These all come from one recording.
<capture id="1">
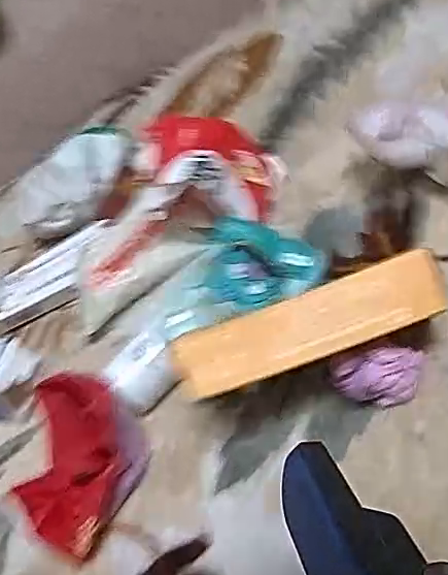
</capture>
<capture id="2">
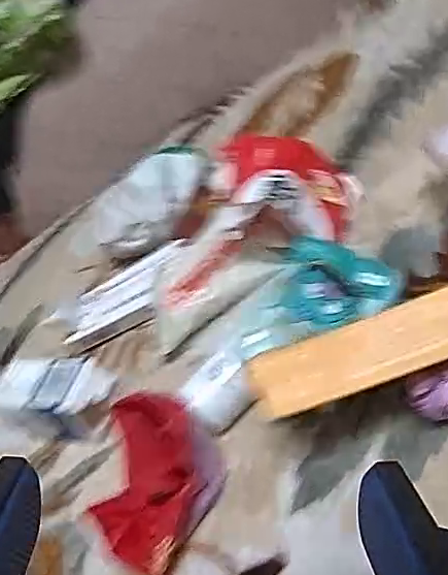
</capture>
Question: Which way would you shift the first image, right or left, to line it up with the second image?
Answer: Right

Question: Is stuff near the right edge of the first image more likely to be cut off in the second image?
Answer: Yes

